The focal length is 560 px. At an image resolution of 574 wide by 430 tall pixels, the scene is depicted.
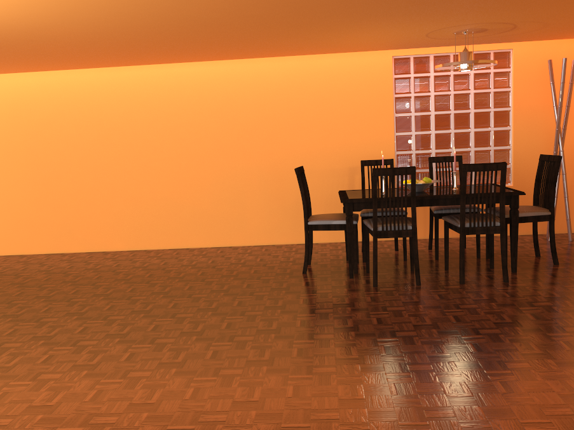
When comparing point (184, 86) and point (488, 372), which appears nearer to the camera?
point (488, 372)

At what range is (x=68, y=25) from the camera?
3166 mm

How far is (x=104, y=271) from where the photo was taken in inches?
185

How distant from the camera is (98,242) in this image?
220 inches

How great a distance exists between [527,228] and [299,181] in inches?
97.3

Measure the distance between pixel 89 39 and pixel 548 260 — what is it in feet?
11.9

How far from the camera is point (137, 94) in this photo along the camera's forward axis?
5.36 meters

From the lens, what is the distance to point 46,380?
8.38 ft

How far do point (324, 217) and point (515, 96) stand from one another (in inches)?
90.5

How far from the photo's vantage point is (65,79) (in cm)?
538

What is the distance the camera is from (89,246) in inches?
220

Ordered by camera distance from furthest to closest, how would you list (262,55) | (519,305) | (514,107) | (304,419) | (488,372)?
(514,107) → (262,55) → (519,305) → (488,372) → (304,419)

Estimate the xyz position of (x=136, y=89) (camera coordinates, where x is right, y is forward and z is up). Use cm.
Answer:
(-143, 535, 119)

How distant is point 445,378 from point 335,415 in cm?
55

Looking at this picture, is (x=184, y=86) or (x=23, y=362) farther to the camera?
(x=184, y=86)

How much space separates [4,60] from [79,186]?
60.6 inches

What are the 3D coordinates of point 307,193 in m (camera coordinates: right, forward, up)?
(0.16, 4.44, 0.17)

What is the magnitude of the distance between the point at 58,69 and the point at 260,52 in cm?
181

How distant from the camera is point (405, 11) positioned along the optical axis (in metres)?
3.24

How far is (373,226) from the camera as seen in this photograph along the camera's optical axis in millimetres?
3767

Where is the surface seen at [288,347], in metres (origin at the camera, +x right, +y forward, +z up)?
(0.01, 2.79, -0.66)

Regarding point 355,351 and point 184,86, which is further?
point 184,86

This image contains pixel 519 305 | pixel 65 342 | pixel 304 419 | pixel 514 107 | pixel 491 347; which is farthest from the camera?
pixel 514 107
